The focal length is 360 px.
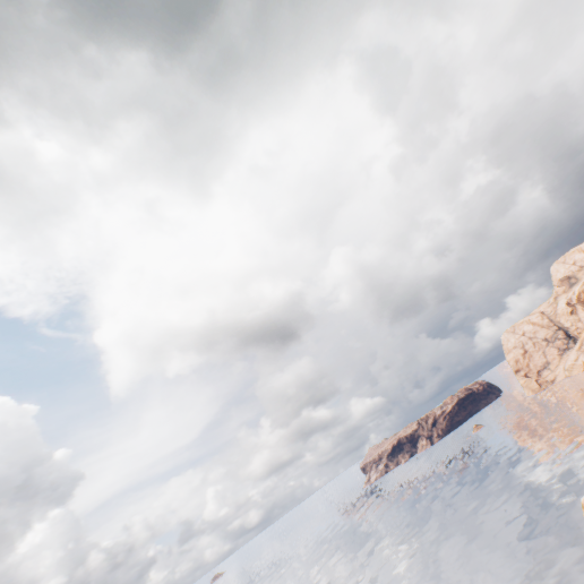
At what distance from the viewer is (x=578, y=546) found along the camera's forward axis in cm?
4421

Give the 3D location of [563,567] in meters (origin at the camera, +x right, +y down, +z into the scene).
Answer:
(35.47, 36.05, 42.55)

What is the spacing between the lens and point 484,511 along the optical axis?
2869 inches

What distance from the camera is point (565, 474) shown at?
6425 cm

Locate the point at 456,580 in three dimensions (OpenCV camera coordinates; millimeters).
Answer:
(27930, 48619, 55935)

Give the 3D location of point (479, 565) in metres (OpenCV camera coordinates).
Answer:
(31.51, 45.84, 55.47)

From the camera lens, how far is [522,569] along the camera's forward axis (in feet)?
155

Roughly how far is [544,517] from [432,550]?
26862 millimetres

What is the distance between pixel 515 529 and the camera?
58371 millimetres

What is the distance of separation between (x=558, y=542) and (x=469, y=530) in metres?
25.7

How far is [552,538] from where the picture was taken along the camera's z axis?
49.3 m

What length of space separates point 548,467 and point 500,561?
29.7 meters

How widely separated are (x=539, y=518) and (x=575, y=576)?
60.9ft

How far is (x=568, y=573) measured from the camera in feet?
135

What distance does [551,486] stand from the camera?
63.7m

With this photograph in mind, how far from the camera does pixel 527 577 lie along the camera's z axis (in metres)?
45.1
